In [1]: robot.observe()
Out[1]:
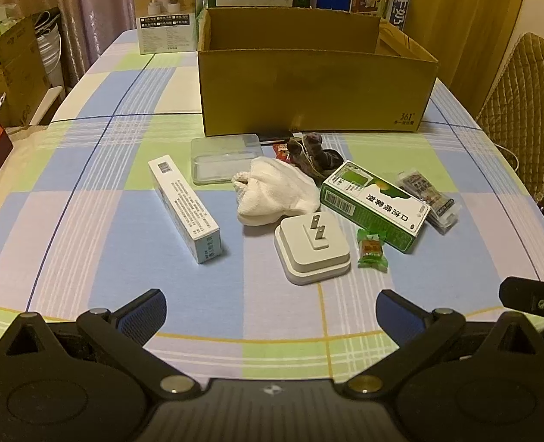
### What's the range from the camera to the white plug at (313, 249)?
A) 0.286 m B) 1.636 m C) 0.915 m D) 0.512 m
A

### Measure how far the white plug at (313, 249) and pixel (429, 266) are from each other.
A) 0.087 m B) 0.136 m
B

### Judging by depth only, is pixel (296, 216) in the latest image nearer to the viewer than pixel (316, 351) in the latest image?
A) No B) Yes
A

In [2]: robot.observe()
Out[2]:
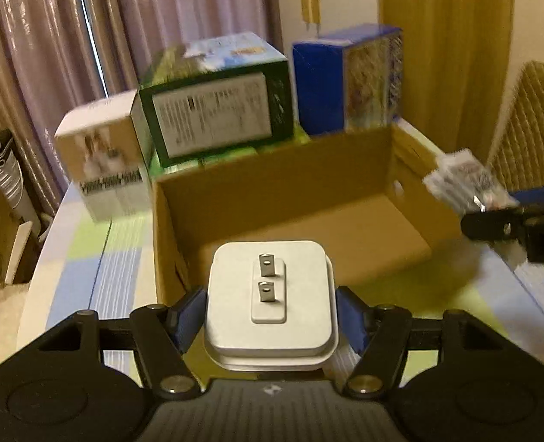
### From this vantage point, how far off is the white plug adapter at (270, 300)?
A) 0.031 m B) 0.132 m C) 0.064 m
B

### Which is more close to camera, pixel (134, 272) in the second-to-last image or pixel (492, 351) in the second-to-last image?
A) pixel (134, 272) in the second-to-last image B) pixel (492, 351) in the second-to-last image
B

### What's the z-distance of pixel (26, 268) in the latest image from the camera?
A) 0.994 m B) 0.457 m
A

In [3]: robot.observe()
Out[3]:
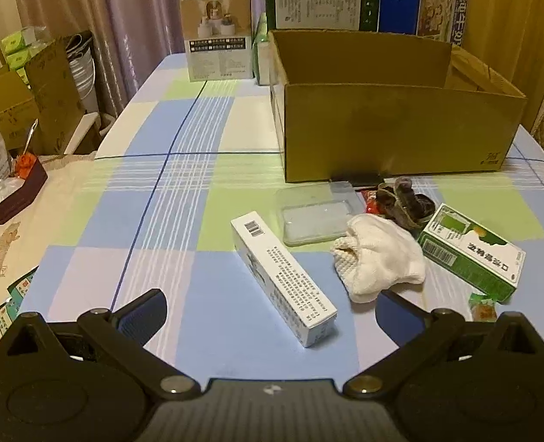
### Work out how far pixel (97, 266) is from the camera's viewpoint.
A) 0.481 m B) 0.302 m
B

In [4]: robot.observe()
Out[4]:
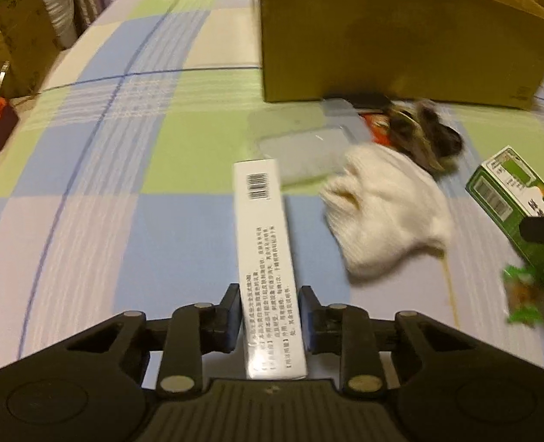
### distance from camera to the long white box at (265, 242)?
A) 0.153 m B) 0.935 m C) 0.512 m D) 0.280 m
A

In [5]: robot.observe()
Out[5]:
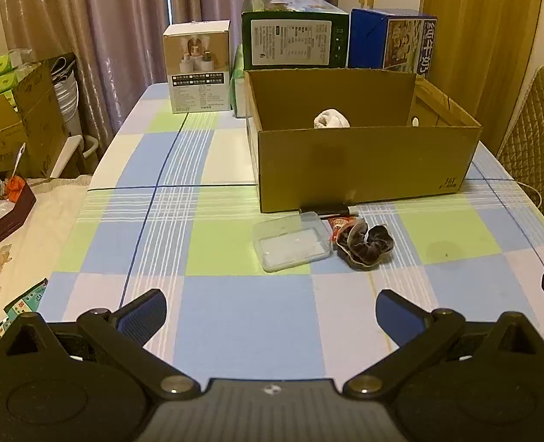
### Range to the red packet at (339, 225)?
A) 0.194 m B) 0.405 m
B

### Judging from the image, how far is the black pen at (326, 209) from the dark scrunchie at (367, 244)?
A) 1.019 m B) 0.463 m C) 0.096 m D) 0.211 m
C

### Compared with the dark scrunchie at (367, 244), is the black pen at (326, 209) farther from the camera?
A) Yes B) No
A

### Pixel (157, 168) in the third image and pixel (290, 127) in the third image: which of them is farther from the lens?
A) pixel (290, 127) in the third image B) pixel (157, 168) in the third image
B

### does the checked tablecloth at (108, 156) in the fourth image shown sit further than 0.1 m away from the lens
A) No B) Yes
B

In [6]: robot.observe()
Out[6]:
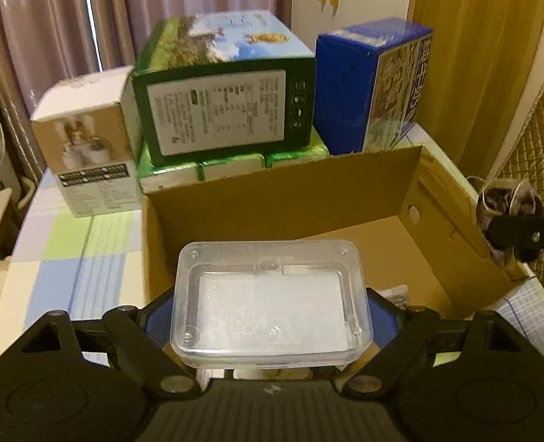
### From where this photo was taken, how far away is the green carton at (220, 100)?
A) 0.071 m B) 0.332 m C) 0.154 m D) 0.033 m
B

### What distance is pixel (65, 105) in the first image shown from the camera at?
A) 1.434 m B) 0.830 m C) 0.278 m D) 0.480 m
D

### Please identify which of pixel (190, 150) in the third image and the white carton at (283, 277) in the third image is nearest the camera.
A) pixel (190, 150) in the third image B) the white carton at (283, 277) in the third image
B

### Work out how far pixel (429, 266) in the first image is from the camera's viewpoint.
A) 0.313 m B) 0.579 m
A

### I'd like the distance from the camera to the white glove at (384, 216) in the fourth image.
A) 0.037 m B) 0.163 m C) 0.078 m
B

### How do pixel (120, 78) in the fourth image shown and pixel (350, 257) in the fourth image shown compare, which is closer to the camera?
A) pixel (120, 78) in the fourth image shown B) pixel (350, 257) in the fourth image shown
B

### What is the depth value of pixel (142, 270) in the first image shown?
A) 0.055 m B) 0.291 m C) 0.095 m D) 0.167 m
B

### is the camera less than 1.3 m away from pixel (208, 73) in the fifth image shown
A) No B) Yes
B

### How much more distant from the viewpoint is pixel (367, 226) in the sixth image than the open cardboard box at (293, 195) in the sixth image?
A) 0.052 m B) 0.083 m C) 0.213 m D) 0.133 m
B

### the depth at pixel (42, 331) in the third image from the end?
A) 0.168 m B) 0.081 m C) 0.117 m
A

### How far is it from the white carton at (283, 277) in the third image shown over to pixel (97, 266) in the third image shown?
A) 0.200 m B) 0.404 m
A

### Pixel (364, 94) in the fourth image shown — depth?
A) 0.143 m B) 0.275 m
B

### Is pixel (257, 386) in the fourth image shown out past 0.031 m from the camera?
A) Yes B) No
A

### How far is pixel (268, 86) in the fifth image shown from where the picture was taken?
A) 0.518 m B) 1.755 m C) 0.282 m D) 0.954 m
A

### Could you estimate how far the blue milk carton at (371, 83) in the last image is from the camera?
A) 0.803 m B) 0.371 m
B

